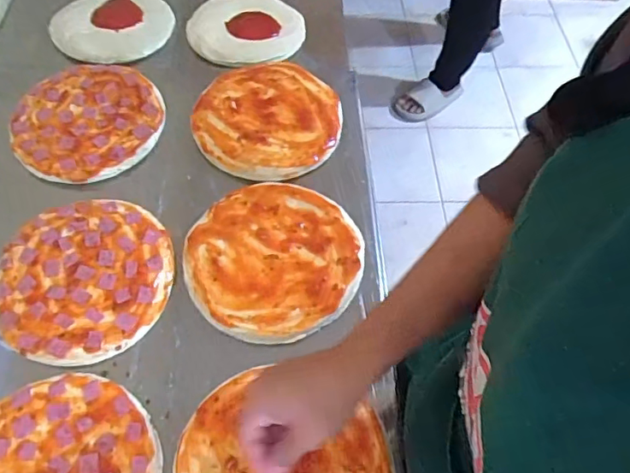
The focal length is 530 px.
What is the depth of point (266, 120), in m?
0.71
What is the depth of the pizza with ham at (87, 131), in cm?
71.6
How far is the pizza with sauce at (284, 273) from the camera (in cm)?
61.8
